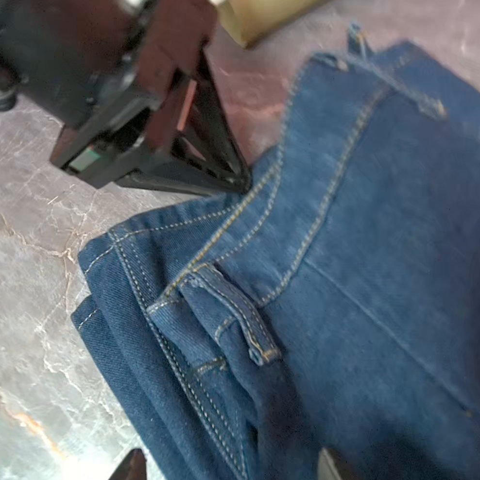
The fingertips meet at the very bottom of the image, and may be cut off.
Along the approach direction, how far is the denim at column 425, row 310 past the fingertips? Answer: approximately 5.4 cm
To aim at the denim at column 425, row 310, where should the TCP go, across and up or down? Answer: right 8.1 cm, up 1.8 cm
